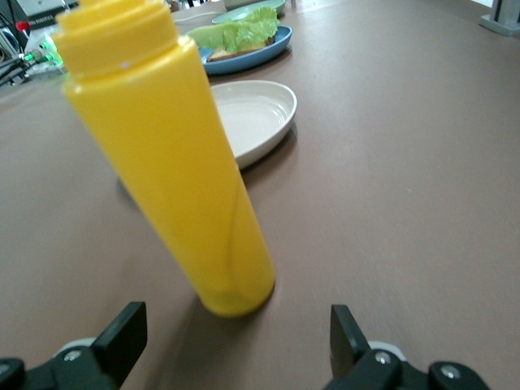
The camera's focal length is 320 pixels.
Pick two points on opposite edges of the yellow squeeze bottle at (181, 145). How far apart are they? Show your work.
Physical size ≈ 4.4 cm
Edge pixels: (124, 183), (219, 121)
Apparent size = √((219 − 124)² + (183 − 121)²) = 113 px
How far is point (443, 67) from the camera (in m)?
0.357
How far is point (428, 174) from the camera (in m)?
0.225
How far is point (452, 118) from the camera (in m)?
0.273
